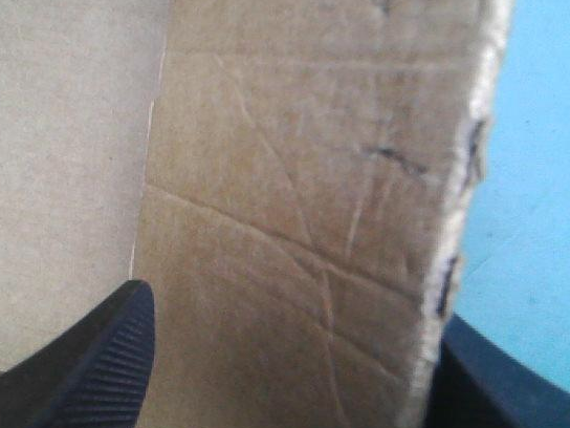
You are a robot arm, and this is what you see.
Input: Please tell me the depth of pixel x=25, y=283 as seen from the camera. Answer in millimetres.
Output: Somewhere near 210mm.
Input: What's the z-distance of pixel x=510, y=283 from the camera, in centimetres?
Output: Around 19.5cm.
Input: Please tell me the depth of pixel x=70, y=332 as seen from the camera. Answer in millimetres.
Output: Depth: 93mm.
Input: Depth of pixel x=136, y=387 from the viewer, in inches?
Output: I'd estimate 4.4in.
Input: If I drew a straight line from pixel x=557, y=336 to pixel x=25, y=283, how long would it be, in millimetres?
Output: My estimate is 205mm.
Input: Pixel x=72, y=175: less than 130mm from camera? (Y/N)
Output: N
